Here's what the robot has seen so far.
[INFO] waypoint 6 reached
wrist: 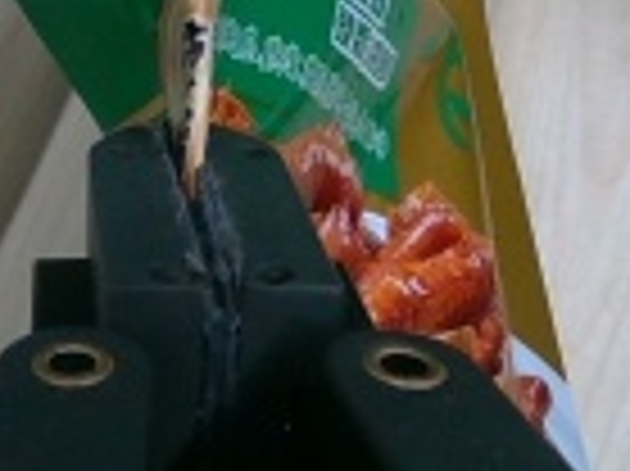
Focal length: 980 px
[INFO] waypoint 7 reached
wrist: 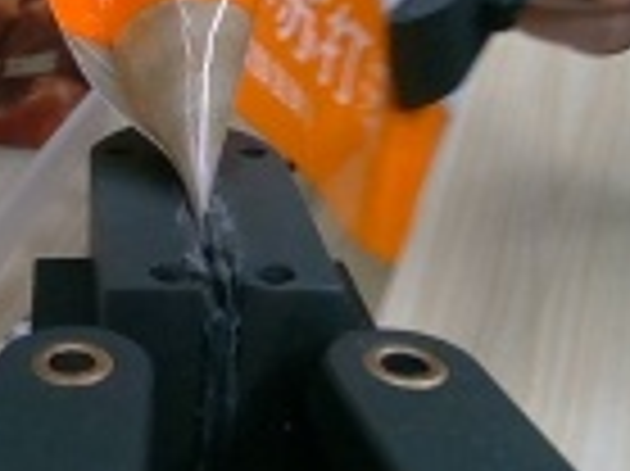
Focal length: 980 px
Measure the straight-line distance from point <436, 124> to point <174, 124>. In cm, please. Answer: roughly 10.4 cm
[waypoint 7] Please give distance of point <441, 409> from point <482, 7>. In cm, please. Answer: roughly 12.5 cm
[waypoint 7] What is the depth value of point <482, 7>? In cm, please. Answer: roughly 18.4 cm
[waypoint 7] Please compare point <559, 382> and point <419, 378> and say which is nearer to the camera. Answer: point <419, 378>
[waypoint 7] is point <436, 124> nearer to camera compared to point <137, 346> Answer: no
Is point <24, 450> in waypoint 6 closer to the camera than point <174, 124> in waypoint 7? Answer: yes
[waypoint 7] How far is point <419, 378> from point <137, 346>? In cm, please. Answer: roughly 2.2 cm
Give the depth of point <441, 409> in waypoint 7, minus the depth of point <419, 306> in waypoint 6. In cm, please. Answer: -5.9 cm
